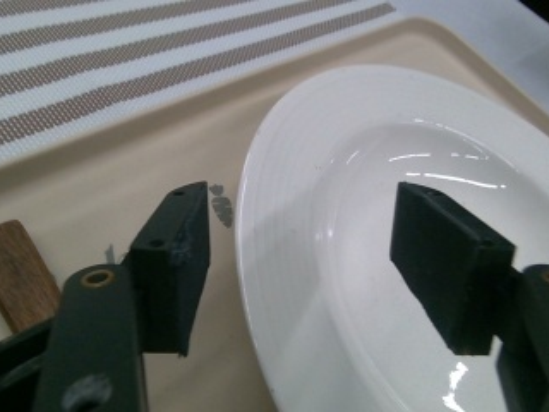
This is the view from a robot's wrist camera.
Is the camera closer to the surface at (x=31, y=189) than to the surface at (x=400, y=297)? yep
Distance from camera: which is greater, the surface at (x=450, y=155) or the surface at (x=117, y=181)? the surface at (x=450, y=155)
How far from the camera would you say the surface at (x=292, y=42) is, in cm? 24 centimetres
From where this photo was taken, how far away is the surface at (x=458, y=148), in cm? 20 centimetres
